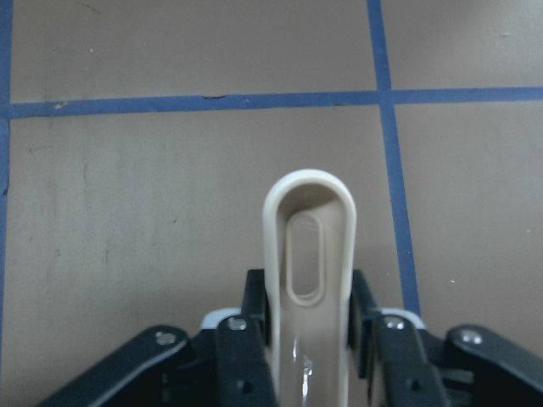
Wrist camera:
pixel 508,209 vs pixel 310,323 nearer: pixel 310,323
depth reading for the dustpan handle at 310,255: 226 mm
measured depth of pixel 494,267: 234 mm
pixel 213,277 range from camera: 223 mm
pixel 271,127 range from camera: 243 mm
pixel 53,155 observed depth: 232 mm
